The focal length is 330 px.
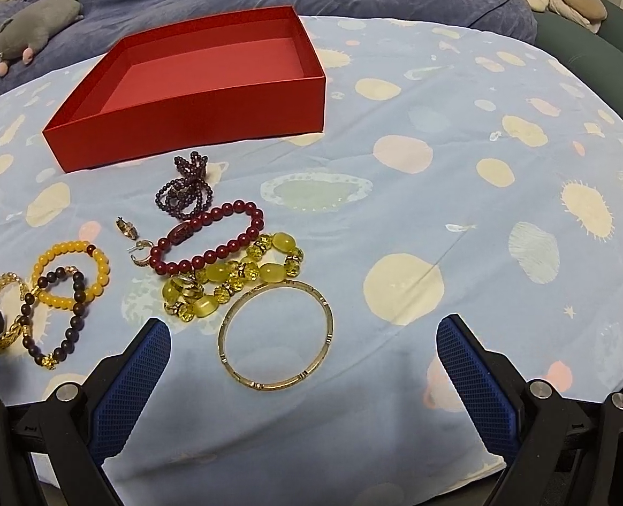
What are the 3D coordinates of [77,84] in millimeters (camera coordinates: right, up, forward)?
(-356, 249, 361)

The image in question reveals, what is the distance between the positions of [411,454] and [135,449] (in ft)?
0.43

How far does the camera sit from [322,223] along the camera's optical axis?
0.665ft

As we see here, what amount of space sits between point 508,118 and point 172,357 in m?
0.35

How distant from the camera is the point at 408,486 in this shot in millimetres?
119

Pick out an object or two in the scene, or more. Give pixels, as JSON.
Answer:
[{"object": "yellow stone bracelet", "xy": [238, 282]}, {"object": "thin gold bangle", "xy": [276, 341]}, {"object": "dark red bead bracelet", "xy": [217, 245]}, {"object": "orange bead bracelet", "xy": [103, 271]}]

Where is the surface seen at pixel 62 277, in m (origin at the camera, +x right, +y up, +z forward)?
(-0.165, -0.020, 0.175)

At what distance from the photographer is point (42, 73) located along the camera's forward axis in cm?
68.2

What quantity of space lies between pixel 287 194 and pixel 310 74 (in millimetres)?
139

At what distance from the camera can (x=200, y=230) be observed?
0.660 feet

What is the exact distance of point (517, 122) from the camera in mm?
274

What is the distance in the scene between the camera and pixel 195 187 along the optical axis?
0.710 ft

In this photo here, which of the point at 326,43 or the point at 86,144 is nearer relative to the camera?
the point at 86,144

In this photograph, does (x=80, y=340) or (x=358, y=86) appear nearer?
(x=80, y=340)

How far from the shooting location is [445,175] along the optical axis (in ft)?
0.74

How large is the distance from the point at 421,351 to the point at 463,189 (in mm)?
127

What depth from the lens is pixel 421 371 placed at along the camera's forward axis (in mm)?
149

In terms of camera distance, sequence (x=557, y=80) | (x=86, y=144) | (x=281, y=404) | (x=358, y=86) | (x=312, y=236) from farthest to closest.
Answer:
(x=557, y=80), (x=358, y=86), (x=86, y=144), (x=312, y=236), (x=281, y=404)
